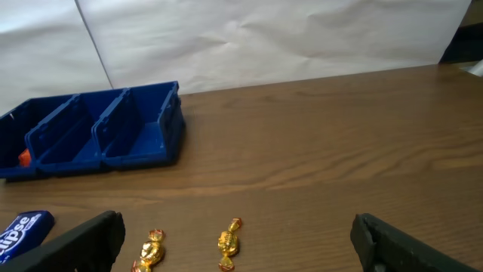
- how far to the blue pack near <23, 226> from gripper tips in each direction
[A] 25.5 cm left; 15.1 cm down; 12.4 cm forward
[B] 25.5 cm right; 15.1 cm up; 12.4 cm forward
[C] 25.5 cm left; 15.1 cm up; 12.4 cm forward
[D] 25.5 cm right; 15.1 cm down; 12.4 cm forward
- [A]
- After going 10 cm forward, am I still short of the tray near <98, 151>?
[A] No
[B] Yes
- [B]
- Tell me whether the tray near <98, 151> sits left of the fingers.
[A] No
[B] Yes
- [B]
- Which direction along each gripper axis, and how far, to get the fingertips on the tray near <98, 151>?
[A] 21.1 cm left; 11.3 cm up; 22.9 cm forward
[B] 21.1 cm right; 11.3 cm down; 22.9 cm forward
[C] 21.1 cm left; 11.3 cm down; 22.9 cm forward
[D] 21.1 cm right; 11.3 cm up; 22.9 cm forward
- [C]
